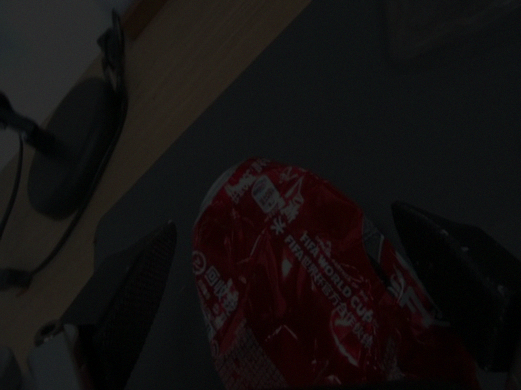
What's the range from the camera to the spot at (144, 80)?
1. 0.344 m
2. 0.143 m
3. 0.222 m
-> 1. 0.344 m
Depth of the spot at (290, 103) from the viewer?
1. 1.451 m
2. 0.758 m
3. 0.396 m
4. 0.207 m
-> 4. 0.207 m
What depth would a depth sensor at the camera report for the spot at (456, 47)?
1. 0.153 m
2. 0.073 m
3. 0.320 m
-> 1. 0.153 m
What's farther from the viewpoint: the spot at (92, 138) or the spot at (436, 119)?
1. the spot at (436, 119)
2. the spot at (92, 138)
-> 2. the spot at (92, 138)
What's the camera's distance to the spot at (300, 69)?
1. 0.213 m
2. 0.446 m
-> 1. 0.213 m
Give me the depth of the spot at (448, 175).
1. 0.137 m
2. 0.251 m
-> 1. 0.137 m
